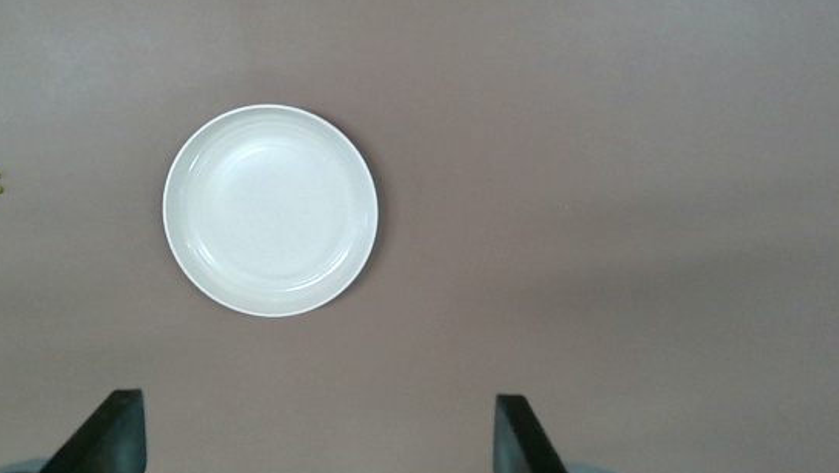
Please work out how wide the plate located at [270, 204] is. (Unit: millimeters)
roughly 199mm
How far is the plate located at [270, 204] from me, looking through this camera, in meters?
Around 0.568m.
